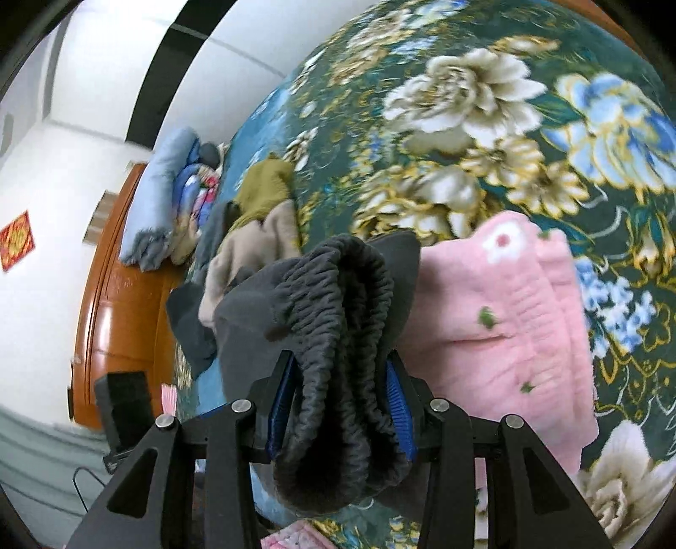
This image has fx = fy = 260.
Question: Work out which of the spot at pixel x=193, y=335 and the wooden headboard at pixel x=114, y=320 is closer to the camera.
Answer: spot at pixel x=193, y=335

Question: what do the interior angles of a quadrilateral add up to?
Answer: They add up to 360 degrees.

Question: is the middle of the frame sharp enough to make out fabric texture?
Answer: Yes, the ribbing and folds in the fabric at the middle are clear enough to see.

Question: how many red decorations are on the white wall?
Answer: There is one red decoration on the wall.

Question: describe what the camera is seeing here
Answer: A black two-jaw gripper is at a dark grey ribbed garment on a bed with a floral cover, with a pink folded garment beside it and more clothes piled behind.

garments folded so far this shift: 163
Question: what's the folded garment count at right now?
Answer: 163 garments have been folded so far this shift.

